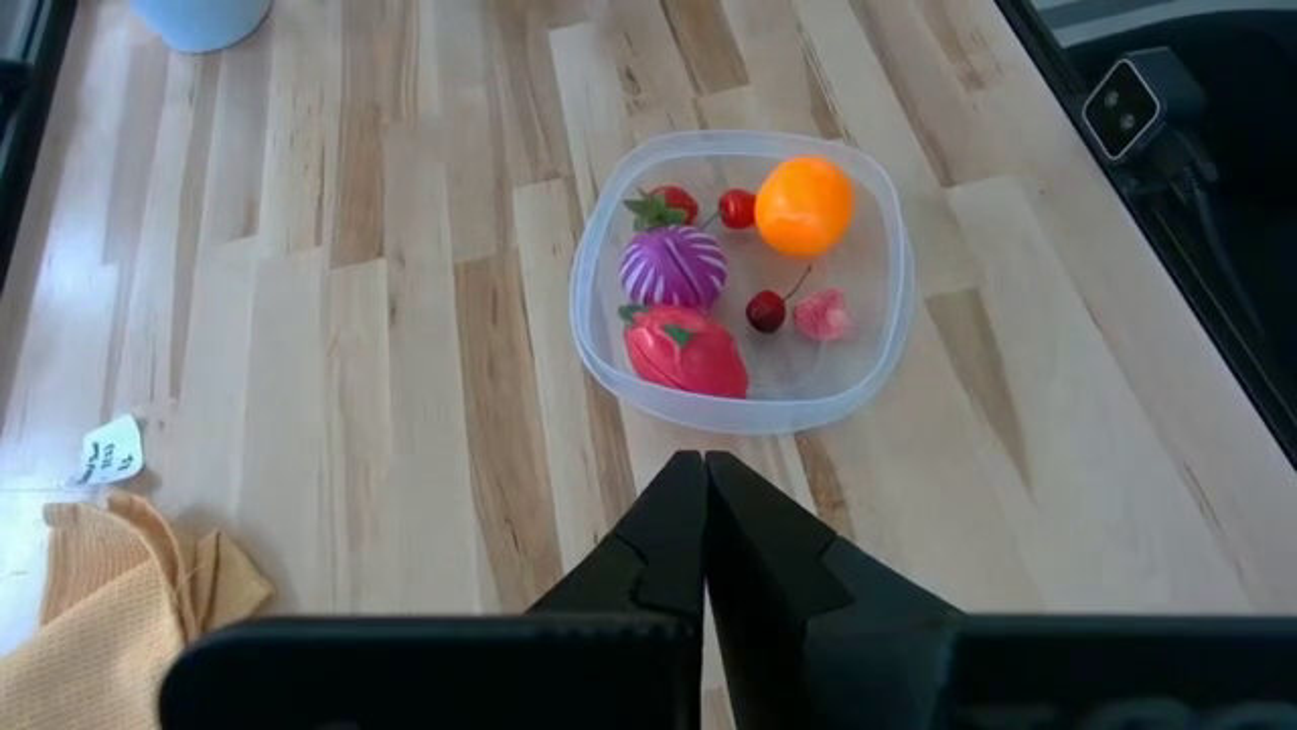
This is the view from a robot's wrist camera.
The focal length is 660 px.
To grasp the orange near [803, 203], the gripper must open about five centimetres.
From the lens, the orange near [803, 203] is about thirty-five centimetres away.
